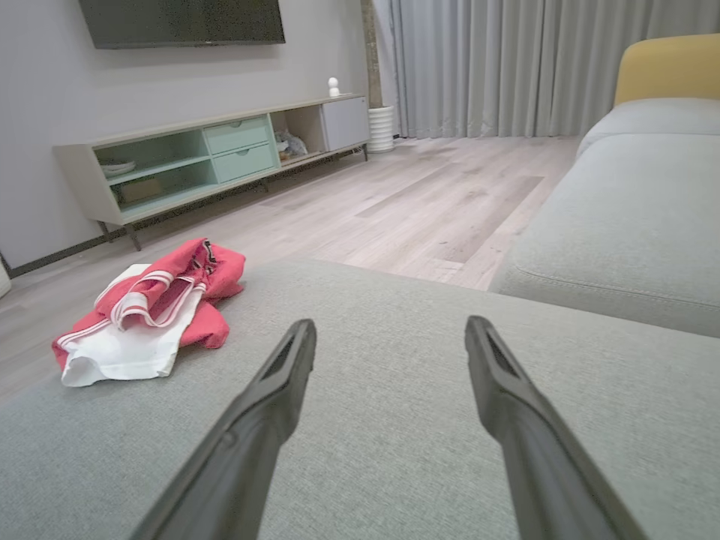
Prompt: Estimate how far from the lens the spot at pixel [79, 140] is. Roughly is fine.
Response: about 2.0 metres

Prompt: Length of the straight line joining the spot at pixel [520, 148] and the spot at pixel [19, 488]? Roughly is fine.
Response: about 3.3 metres

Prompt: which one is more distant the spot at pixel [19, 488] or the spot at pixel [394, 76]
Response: the spot at pixel [394, 76]

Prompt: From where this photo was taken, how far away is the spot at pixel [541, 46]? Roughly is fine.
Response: about 3.1 metres

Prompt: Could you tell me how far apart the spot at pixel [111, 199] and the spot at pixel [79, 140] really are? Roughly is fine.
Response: about 0.5 metres

